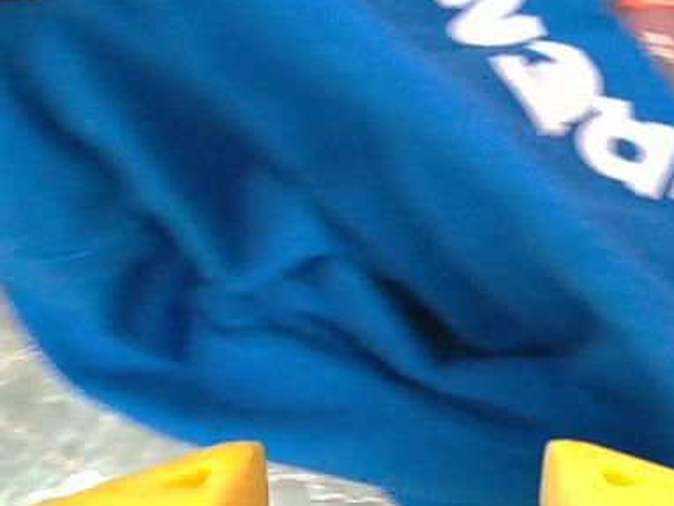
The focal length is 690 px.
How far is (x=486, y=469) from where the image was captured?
18.5cm

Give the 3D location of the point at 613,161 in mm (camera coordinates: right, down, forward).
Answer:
(87, -29, 209)

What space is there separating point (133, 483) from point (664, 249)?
17.1cm

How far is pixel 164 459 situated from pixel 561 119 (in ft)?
0.57

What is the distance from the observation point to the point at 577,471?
7.8cm

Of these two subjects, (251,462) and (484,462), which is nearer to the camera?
(251,462)

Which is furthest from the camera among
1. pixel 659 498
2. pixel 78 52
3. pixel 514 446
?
pixel 514 446

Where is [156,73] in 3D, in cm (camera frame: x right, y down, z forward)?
(-3.6, -3.6, 14.1)

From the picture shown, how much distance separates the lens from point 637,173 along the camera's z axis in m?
0.21

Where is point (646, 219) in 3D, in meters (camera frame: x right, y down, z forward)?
(0.095, -0.010, 0.203)

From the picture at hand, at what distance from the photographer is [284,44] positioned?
0.13 meters

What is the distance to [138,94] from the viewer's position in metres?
0.14

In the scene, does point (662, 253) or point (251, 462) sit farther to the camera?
point (662, 253)

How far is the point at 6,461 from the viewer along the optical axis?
10.11 inches

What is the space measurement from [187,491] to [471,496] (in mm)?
128

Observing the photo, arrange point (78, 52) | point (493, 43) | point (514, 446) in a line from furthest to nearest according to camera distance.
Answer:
point (493, 43), point (514, 446), point (78, 52)

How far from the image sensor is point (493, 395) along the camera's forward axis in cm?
18.4

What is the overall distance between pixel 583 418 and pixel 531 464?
0.72 inches

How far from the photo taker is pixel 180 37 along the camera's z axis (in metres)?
0.13

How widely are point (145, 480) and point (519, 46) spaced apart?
7.23 inches

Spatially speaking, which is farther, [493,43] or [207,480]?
[493,43]

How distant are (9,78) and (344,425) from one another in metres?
0.12

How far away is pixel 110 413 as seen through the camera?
252 millimetres
